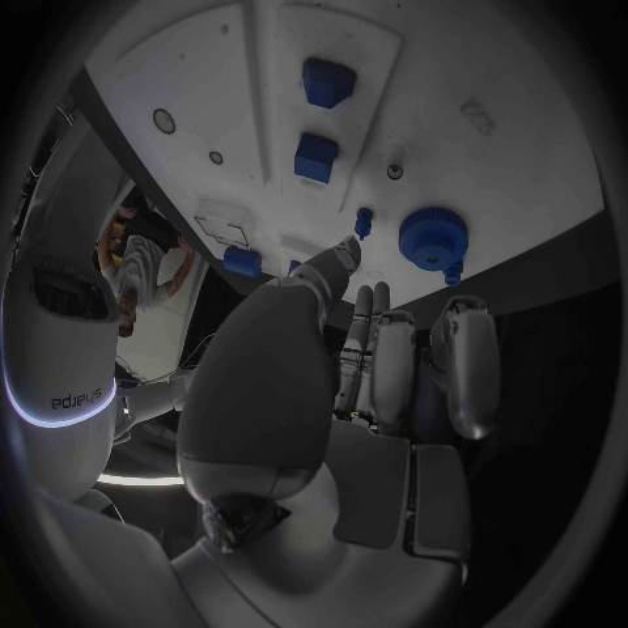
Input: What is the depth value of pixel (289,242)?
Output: 22 centimeters
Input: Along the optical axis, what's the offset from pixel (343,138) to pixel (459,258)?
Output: 4 centimeters
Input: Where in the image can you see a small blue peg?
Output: (365,220)
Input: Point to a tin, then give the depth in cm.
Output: No tin in view, so I can't say.
